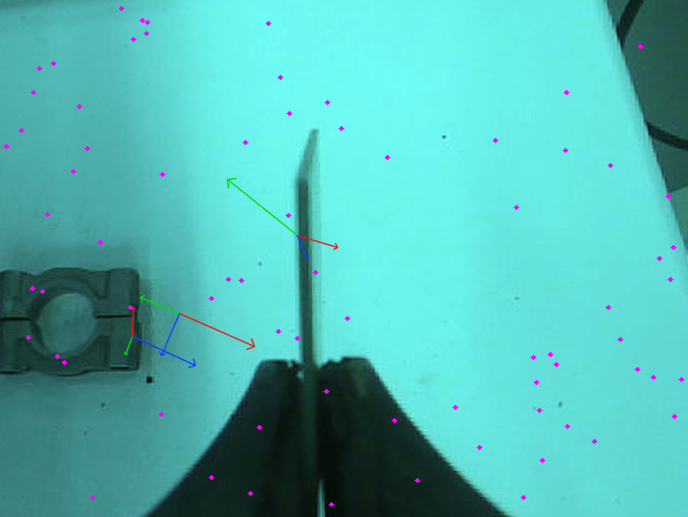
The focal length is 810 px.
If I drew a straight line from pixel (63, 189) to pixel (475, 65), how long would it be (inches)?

7.0 inches

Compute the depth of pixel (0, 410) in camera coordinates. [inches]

11.7 inches

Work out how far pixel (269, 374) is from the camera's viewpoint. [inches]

4.6 inches

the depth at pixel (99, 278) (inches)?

11.9 inches

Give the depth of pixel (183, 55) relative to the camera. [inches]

13.5 inches

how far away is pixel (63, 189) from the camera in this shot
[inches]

12.8 inches

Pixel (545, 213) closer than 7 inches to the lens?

no

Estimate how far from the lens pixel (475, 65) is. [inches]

13.5 inches

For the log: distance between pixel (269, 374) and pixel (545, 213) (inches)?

8.9 inches

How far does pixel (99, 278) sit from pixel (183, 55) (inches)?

4.2 inches

